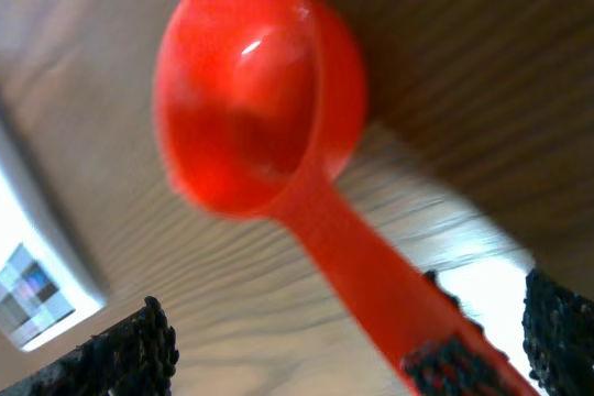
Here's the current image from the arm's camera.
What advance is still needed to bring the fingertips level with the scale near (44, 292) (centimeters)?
About 11.8 cm.
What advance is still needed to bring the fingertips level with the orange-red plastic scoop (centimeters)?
About 5.1 cm.
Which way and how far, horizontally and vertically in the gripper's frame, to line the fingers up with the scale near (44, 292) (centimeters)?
Left 19.8 cm; down 8.8 cm.
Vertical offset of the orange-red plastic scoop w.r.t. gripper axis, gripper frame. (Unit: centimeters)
Up 5.8 cm.
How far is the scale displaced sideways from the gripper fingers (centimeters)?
Left 19.8 cm.
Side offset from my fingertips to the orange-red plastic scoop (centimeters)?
Left 2.4 cm.
